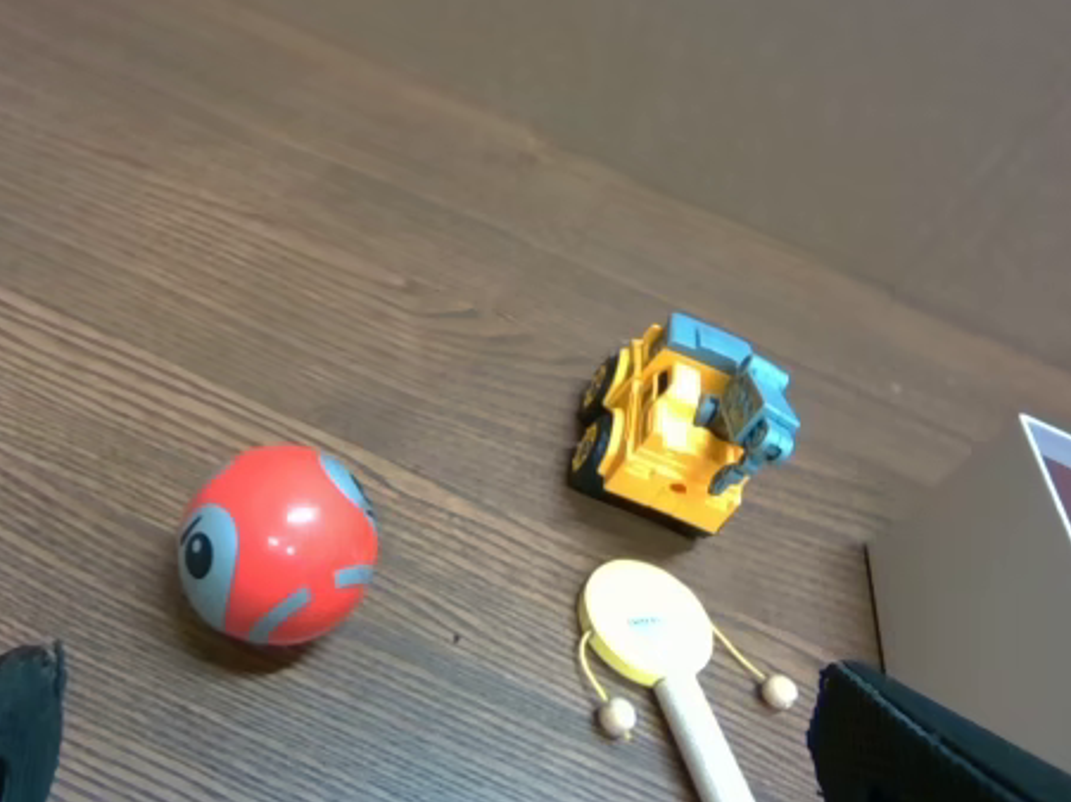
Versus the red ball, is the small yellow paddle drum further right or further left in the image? right
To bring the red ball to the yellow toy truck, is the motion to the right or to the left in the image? right
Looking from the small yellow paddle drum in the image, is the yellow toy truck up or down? up
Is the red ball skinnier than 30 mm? no
